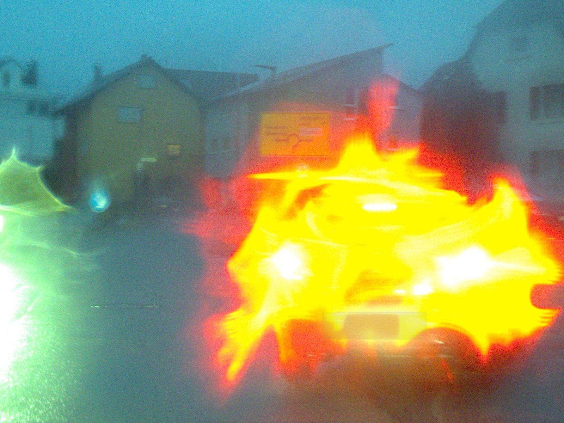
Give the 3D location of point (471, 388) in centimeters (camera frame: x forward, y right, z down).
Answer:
(831, 130, 121)

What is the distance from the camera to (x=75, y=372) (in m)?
9.71

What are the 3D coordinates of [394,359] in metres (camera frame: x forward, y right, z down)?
(8.26, 0.77, 1.00)

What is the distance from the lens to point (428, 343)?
27.1 feet

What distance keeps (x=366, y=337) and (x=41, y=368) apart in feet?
9.74

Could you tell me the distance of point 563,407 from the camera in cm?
820

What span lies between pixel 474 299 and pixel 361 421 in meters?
1.13

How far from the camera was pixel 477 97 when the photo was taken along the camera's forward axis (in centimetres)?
4993

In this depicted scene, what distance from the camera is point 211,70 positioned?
1258 inches

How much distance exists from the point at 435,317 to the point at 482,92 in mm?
43051

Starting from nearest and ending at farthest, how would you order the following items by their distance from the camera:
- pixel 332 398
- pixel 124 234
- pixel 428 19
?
1. pixel 332 398
2. pixel 428 19
3. pixel 124 234

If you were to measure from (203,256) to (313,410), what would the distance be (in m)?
24.0

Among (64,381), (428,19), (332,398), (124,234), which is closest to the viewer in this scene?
(332,398)

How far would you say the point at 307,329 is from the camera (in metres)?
8.49

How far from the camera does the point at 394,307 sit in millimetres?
8325

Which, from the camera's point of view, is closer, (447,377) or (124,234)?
(447,377)

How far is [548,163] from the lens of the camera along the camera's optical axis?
48957mm

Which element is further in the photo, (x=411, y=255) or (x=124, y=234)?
(x=124, y=234)

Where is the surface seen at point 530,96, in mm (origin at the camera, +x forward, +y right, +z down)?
(49951, 10261, -4724)

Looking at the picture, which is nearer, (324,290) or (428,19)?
(324,290)

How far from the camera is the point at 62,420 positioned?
305 inches

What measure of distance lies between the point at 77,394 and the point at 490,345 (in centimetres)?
303

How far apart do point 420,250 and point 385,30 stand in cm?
2388
